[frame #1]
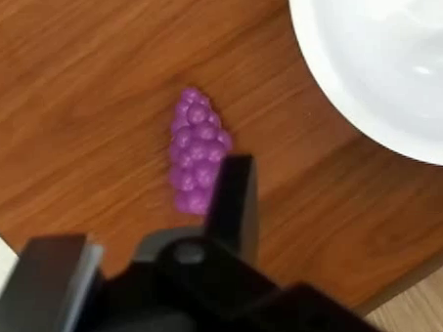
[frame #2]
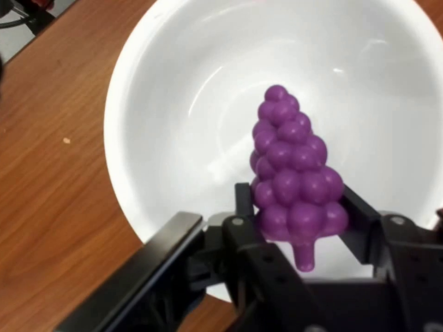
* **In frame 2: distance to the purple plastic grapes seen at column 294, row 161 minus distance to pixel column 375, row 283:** 44 mm
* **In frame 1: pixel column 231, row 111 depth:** 426 mm
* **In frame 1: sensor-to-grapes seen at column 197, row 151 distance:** 405 mm
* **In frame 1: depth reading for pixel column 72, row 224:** 452 mm
